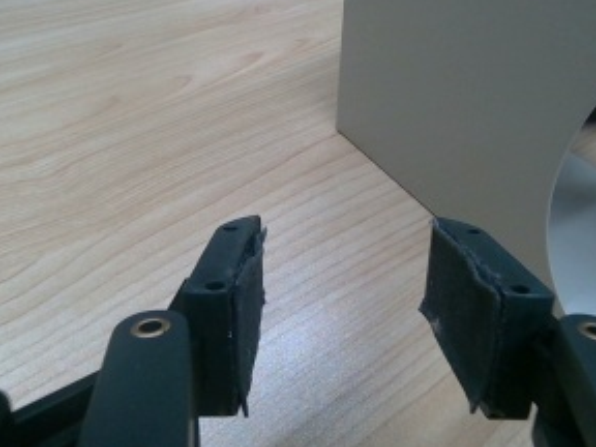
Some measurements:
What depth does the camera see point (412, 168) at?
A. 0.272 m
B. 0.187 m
B.
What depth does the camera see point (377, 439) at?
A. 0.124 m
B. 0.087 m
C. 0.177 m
A.
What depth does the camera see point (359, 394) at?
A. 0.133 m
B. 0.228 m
A.
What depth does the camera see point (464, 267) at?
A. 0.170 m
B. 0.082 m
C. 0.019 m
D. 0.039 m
B.
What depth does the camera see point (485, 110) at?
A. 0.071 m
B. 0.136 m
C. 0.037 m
B.
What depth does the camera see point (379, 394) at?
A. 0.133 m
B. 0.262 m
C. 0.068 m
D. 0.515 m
A.
